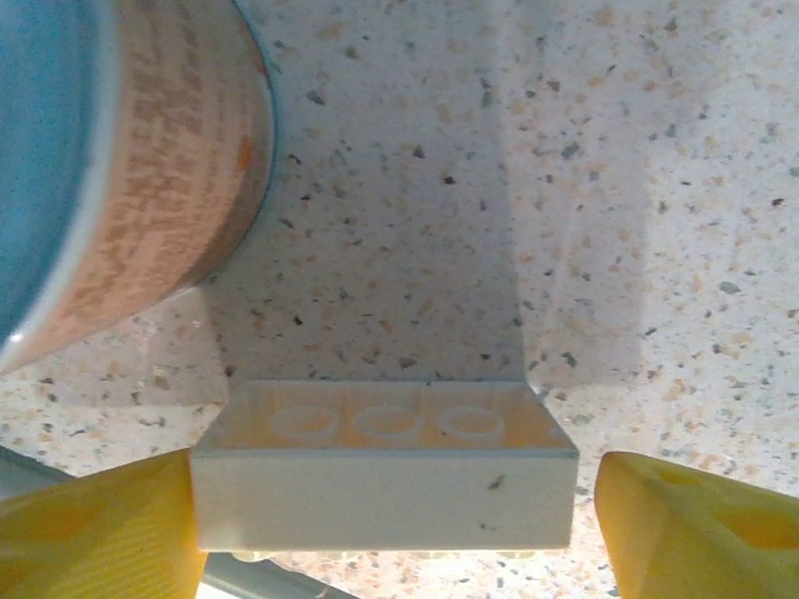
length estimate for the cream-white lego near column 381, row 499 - 6.3 centimetres
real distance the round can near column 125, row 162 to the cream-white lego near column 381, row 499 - 6.1 centimetres
